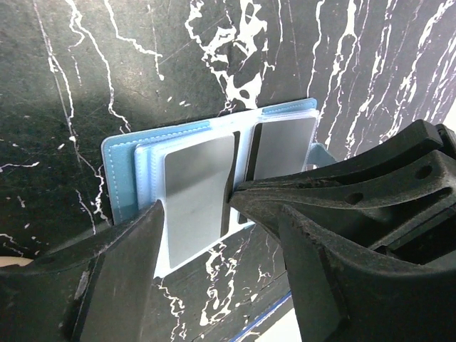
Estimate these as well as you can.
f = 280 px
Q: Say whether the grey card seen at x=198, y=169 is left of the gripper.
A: yes
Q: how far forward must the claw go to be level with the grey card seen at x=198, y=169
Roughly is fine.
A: Approx. 2 cm.
